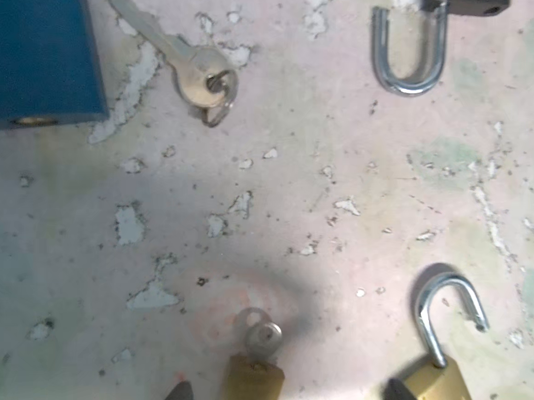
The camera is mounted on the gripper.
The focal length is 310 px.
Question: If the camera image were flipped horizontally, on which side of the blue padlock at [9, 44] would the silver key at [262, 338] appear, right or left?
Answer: Left.

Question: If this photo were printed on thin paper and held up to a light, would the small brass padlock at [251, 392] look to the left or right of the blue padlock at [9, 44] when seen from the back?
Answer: Left.

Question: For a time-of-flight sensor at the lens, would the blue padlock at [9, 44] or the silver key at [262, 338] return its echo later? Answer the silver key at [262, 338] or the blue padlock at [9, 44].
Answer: The silver key.

